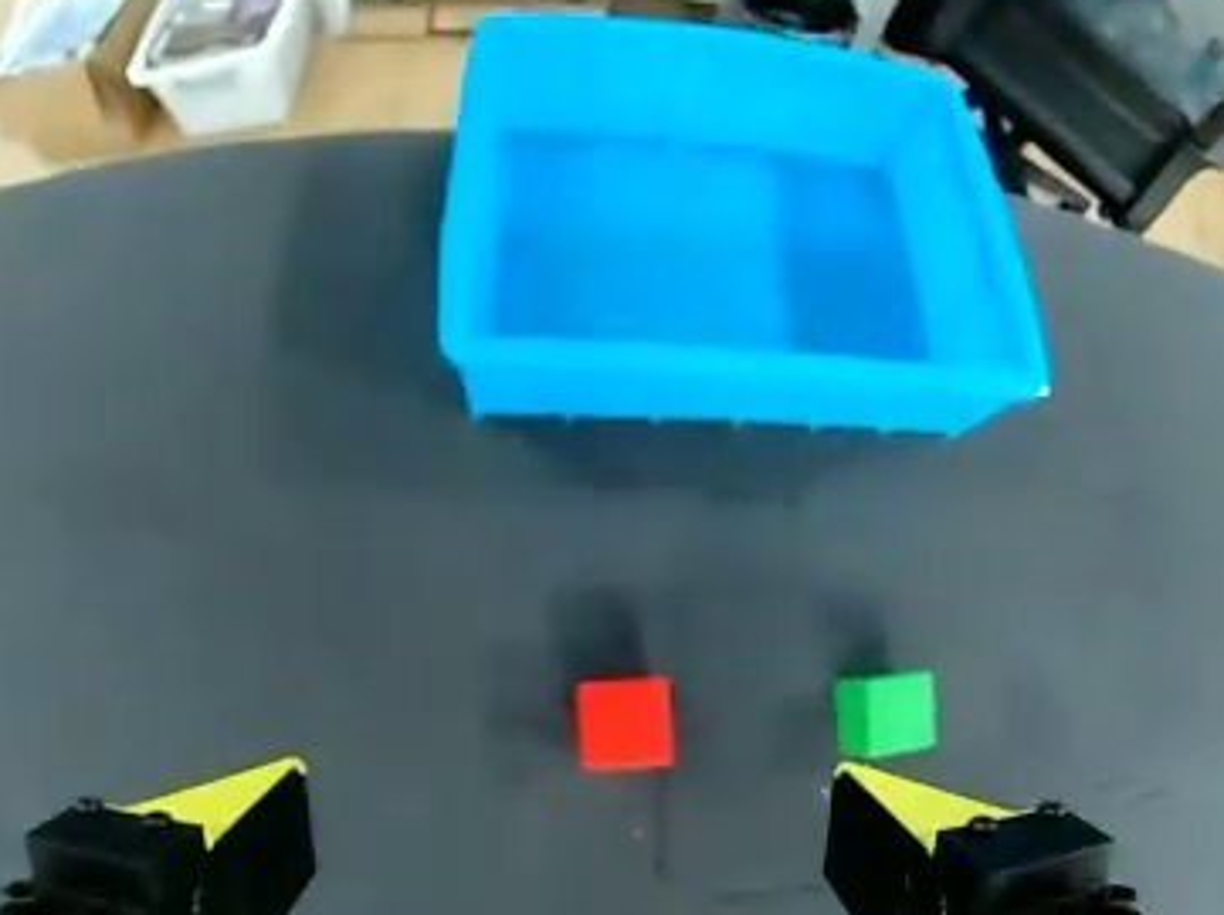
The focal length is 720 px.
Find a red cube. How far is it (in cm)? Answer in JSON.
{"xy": [625, 723], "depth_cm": 23.4}
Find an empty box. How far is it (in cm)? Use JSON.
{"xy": [734, 269], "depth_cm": 30.6}
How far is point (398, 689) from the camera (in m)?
0.257
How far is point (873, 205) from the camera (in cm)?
32.1
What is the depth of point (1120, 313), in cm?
33.0
